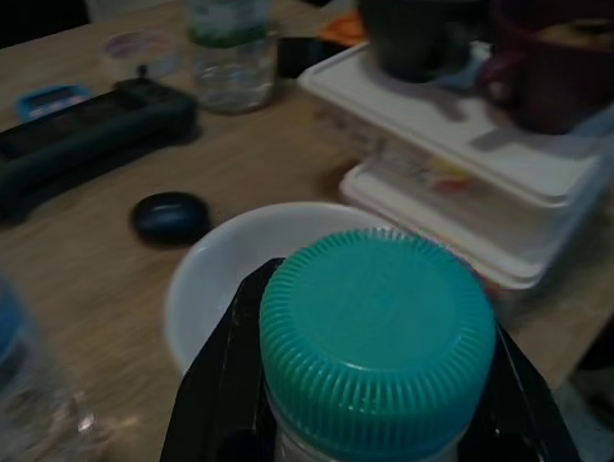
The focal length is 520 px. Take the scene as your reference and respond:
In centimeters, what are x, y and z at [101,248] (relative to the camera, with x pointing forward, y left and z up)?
(41.6, 16.4, -1.4)

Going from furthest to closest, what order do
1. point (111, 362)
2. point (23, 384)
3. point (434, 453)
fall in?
point (111, 362), point (23, 384), point (434, 453)

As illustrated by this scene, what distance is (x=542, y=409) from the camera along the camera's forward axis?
0.065 metres

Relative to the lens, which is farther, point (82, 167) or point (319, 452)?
point (82, 167)

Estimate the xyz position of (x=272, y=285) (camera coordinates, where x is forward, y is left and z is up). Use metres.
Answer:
(0.068, 0.004, -0.007)

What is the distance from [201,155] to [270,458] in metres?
0.466

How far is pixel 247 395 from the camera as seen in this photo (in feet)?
0.213

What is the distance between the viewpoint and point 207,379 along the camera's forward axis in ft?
0.221

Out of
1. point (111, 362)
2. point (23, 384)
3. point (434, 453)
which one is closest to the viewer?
point (434, 453)

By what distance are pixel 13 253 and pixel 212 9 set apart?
0.279 m

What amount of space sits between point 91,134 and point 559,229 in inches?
15.94

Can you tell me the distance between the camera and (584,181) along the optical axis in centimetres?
33.3

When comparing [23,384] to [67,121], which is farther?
[67,121]

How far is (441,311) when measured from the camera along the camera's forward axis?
0.205 feet

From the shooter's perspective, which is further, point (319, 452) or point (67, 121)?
point (67, 121)

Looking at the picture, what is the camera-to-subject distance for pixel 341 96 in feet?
1.321

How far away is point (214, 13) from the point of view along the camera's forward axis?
49.0cm

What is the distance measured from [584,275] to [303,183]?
10.02 inches

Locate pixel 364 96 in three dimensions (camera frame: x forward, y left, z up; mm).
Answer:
(407, -46, 107)

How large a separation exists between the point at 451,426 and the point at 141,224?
0.382m

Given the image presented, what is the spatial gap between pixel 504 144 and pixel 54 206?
37.5 cm

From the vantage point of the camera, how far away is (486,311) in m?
0.066

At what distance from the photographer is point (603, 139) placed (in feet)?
1.185
